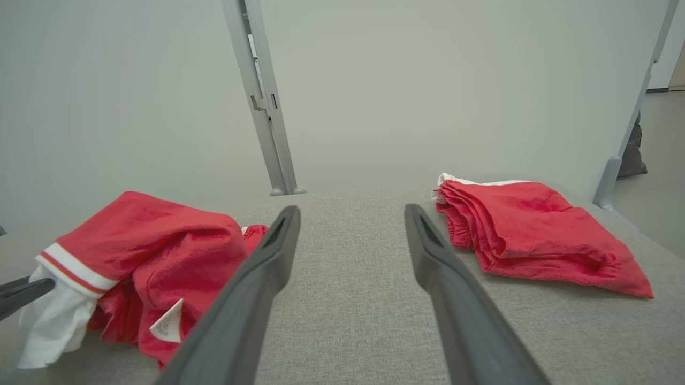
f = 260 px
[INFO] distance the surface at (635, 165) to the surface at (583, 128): 246 mm
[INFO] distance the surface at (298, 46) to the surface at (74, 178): 779 mm
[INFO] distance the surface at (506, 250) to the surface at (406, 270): 91 mm
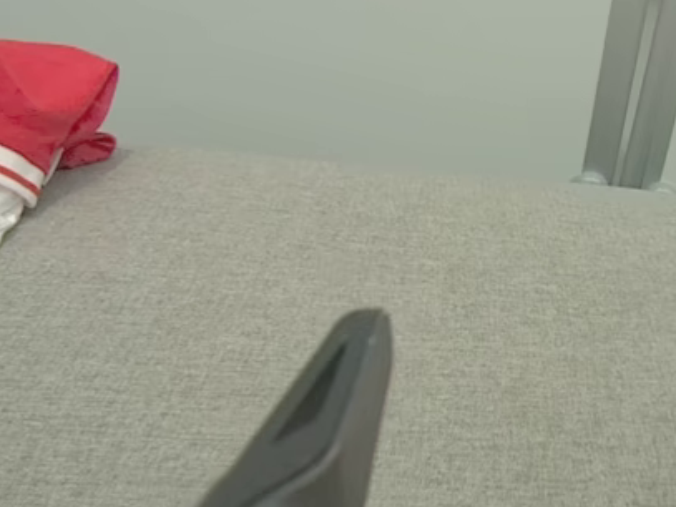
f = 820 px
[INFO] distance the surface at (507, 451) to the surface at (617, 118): 548 mm
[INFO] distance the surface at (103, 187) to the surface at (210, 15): 357 mm
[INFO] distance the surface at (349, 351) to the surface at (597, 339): 224 mm
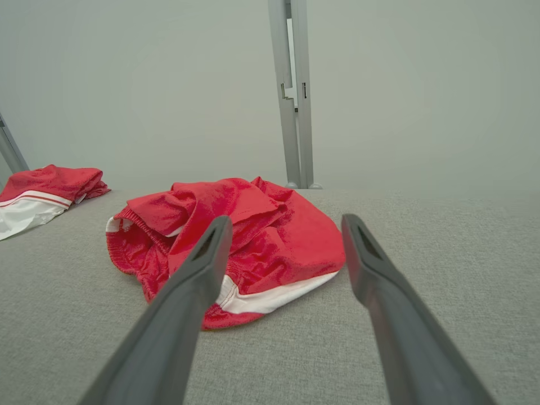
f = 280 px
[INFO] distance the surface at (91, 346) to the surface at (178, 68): 680 mm
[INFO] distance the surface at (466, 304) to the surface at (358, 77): 537 mm
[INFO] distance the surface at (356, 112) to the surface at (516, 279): 500 mm
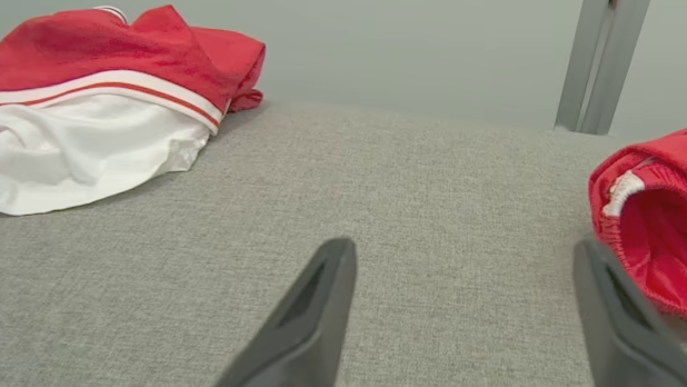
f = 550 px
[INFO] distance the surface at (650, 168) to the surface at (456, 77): 522 mm
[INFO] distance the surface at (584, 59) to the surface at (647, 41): 80 mm
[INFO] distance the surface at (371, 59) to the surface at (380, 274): 523 mm
